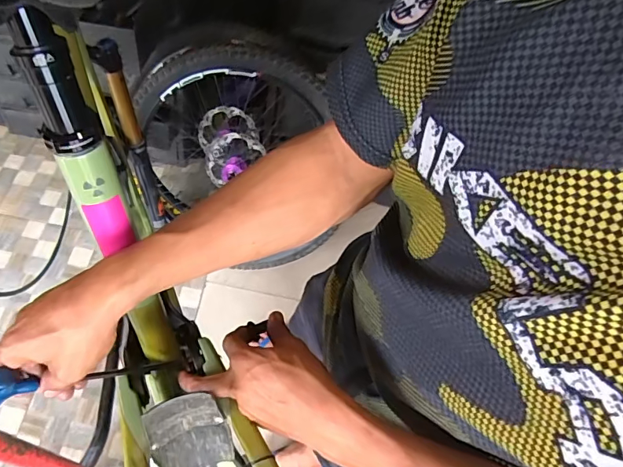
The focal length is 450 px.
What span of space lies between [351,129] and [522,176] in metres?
0.16

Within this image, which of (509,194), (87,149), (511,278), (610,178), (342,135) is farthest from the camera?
(342,135)

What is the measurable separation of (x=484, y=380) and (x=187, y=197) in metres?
1.42

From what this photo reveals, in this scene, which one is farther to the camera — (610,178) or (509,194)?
(509,194)

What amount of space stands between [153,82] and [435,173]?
1.08 m

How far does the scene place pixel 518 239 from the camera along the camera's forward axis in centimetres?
25.3

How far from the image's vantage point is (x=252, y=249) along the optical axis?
387 millimetres

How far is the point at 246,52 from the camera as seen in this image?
1137 mm

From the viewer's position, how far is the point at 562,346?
23.1cm

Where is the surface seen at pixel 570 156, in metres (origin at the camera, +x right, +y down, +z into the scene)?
(0.108, -0.033, 0.217)

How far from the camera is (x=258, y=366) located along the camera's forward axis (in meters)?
0.40

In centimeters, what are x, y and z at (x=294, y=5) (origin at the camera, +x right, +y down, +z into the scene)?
(-5.0, -57.1, 114.1)

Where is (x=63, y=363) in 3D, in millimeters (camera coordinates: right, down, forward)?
(-193, 101, 324)

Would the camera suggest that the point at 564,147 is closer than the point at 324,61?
Yes

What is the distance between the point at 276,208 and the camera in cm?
37.9

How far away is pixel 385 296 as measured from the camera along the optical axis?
14.82 inches

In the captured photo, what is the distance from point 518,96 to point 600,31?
0.04m

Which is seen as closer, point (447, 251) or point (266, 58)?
point (447, 251)

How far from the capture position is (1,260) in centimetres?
138.5

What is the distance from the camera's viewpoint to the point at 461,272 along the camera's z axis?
12.40 inches

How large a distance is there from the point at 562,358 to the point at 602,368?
0.057 ft

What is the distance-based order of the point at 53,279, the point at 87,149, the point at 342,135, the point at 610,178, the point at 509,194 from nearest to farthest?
the point at 610,178 < the point at 509,194 < the point at 87,149 < the point at 342,135 < the point at 53,279

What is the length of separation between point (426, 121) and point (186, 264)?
20.3 cm
